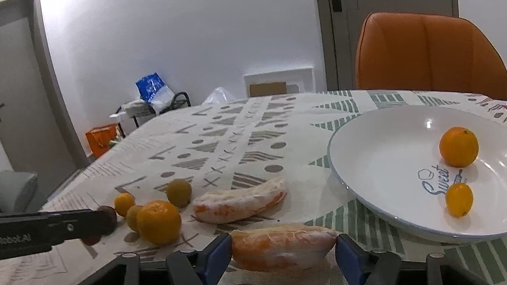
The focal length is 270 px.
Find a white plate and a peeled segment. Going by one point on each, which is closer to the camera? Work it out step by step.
White plate: pixel (385, 156), depth ≈ 25.9 cm
Peeled segment: pixel (222, 206), depth ≈ 21.5 cm
Depths: 21.5 < 25.9
Closer: peeled segment
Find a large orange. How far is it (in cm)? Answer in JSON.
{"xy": [158, 218], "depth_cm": 19.5}
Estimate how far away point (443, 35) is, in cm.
59.5
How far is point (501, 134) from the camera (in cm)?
21.3
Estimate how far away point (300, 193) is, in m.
0.241
